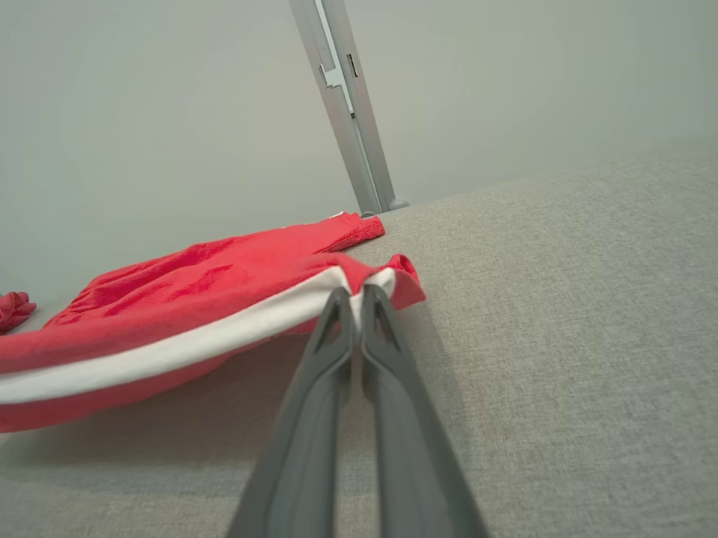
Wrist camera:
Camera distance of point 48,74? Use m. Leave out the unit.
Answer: 0.596
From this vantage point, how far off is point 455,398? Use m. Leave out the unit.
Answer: 0.180
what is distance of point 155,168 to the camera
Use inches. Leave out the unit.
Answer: 27.0
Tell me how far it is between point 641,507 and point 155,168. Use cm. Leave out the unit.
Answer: 79.1
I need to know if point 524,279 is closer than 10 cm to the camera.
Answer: no
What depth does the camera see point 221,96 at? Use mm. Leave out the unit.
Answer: 611
